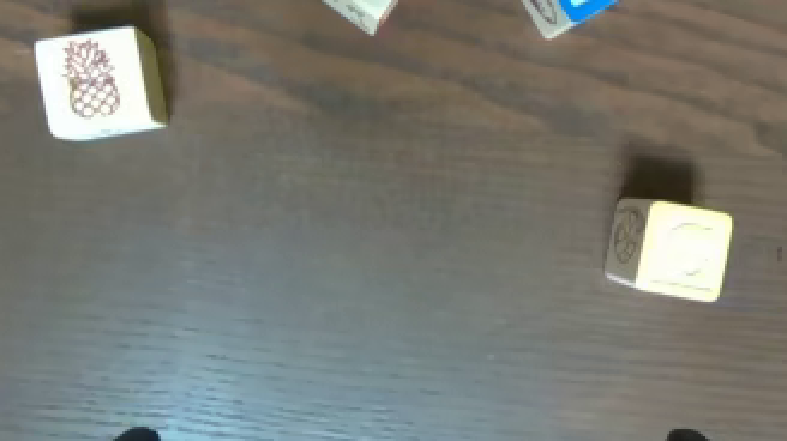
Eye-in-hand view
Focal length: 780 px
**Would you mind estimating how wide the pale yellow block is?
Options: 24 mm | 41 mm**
41 mm

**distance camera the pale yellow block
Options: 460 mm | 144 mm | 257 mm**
257 mm

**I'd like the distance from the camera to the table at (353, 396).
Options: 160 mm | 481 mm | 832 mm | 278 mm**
278 mm

